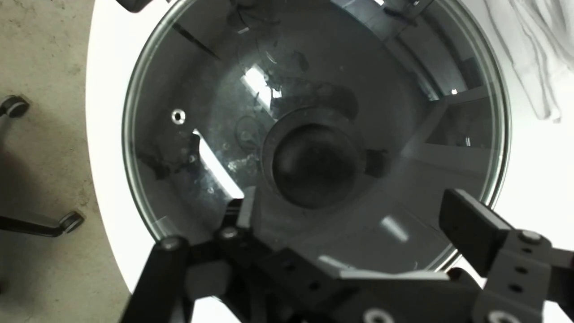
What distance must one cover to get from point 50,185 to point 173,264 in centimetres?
125.9

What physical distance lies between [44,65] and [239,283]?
121.6 centimetres

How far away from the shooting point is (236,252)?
105mm

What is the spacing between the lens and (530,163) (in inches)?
12.96

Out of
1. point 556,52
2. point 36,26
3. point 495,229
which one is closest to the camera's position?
point 495,229

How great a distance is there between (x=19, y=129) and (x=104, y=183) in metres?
0.991

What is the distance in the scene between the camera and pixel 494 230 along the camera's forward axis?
125 millimetres

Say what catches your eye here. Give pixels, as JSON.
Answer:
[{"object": "knob", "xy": [314, 166]}]

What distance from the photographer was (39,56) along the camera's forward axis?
1014 millimetres

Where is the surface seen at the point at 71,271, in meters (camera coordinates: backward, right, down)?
(-1.158, -0.763, 0.383)

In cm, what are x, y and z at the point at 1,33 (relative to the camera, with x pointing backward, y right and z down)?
(-100.2, -87.4, -39.2)

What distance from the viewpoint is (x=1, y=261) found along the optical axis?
1156 mm

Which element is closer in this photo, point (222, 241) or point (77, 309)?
point (222, 241)

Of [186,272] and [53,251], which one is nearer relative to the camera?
[186,272]

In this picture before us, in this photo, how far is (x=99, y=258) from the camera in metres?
1.145

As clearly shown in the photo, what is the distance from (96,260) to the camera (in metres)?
1.147

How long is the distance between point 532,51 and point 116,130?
401 mm

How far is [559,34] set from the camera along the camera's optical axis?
289 mm
